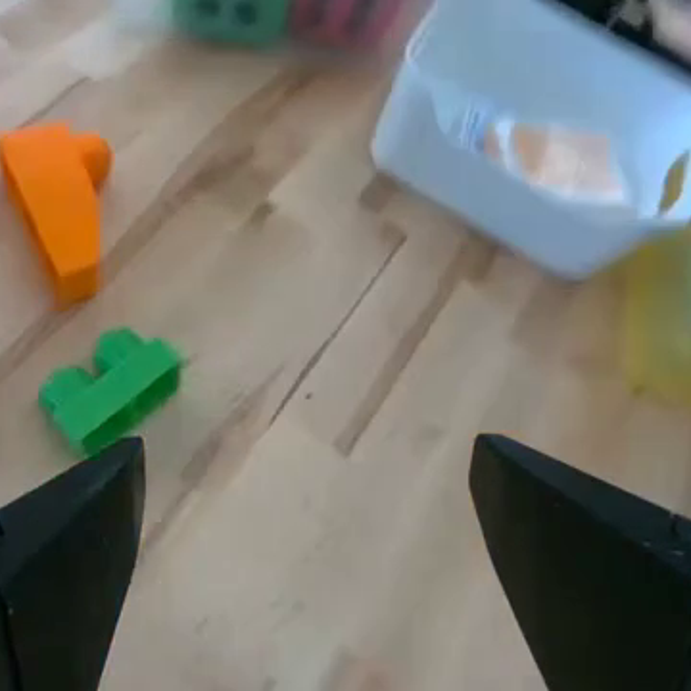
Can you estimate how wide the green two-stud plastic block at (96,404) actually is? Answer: 36 mm
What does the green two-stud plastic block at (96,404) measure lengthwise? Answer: 64 mm
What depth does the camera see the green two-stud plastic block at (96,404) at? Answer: 284 mm
